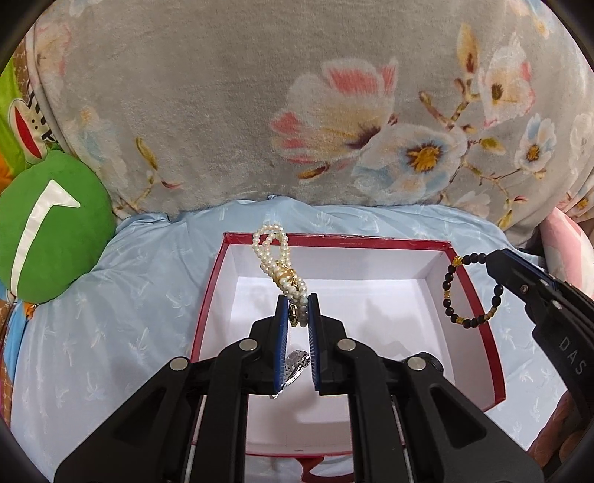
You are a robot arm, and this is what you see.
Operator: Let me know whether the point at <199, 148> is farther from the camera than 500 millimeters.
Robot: no
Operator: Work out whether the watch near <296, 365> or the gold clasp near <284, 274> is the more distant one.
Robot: The watch.
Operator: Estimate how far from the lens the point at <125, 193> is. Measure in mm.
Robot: 373 millimeters or so.
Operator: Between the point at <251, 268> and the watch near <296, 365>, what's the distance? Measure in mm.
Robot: It's about 151 millimeters.
